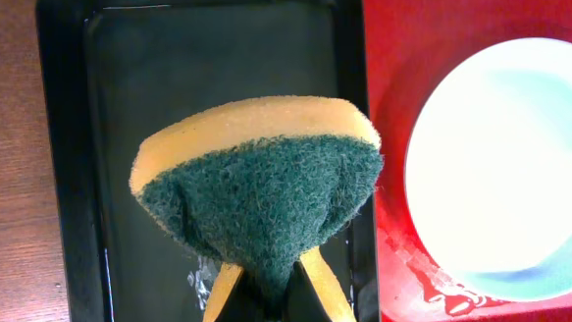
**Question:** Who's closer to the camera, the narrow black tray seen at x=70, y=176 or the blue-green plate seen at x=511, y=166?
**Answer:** the narrow black tray

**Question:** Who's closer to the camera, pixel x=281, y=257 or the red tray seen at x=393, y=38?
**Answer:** pixel x=281, y=257

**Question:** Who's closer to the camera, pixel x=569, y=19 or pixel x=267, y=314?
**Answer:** pixel x=267, y=314

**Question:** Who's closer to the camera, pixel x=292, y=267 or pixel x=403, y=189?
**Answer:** pixel x=292, y=267

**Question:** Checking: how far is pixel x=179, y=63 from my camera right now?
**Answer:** 0.217 metres

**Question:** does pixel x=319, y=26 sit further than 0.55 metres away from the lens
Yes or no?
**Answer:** no

